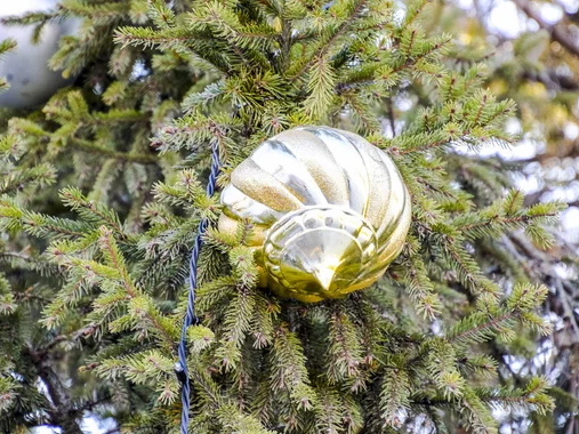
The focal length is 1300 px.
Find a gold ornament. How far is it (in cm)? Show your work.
Pixel: (318, 211)
Edge pixels: (231, 175), (400, 246)
Size in the image = sqrt((400 - 231)^2 + (246 - 175)^2) = 183 px
True size ≈ 17.5 cm
Depth = focal length * true size / size in the image = 1300 * 17.5 / 183 = 124.3 cm
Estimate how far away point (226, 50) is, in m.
1.35
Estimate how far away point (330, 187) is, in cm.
123.9
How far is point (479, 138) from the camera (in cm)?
132.9
